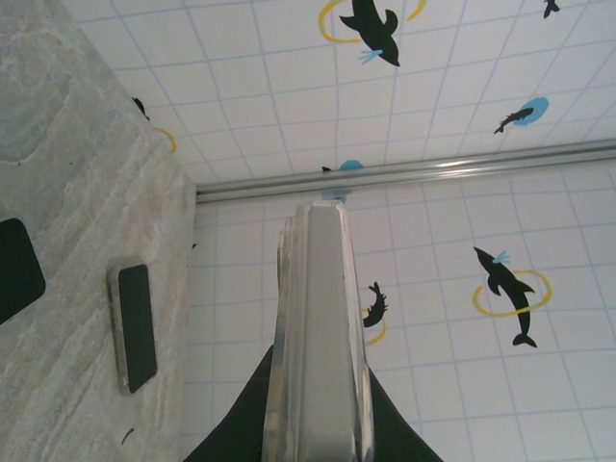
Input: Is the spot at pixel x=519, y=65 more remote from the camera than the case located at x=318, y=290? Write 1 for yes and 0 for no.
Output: 1
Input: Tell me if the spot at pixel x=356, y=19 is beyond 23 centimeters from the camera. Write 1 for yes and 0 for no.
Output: 1
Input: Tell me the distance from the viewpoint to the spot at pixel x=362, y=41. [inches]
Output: Around 19.1 inches.
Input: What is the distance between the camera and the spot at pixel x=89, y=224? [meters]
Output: Around 0.400 meters.
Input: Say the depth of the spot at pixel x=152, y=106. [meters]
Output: Around 0.566 meters.
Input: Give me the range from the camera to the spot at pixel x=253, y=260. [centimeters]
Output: Around 73.3 centimeters.
